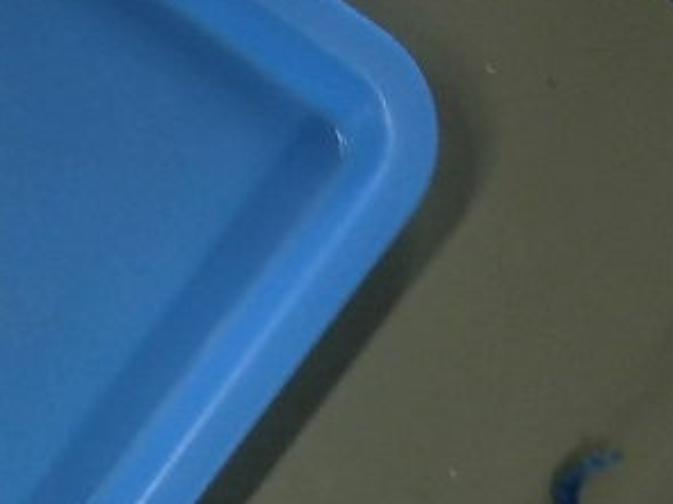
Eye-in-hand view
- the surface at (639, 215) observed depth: 33.0 centimeters
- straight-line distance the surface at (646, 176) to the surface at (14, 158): 19.2 centimeters
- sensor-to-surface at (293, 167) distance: 32.8 centimeters
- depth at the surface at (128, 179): 32.6 centimeters
